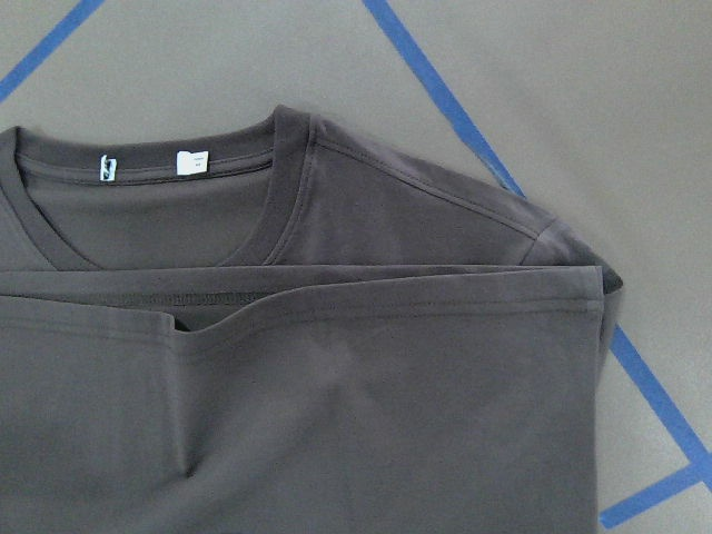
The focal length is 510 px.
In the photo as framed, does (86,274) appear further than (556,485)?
Yes

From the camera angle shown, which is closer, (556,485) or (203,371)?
(556,485)

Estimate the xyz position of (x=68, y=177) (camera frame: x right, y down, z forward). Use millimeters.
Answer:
(-172, -52, 306)

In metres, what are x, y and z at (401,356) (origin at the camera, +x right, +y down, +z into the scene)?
(0.024, 0.050, 0.282)

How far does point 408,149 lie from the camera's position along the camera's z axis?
0.892ft

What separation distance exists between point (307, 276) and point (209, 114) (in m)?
0.107

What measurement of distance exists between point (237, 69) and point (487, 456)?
0.252 meters

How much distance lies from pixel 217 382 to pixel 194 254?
0.076m

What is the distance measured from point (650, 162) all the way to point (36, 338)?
36.4 cm

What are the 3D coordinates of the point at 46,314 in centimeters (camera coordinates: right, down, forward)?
(-19.3, 3.0, 31.8)

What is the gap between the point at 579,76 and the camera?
9.99 inches

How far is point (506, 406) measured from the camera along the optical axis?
27.3 cm

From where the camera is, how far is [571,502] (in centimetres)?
27.1

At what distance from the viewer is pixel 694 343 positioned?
0.836ft

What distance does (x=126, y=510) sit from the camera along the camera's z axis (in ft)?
1.050

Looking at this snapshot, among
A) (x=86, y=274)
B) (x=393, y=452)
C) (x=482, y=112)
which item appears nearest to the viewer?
(x=482, y=112)

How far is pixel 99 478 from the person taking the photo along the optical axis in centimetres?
32.2

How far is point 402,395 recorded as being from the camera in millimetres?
283

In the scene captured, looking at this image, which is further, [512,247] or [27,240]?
[27,240]

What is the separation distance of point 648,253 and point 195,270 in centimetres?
24.2

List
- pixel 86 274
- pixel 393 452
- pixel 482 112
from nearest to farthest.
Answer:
pixel 482 112
pixel 393 452
pixel 86 274

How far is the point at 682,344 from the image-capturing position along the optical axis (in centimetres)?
25.6

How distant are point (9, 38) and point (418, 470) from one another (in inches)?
13.76
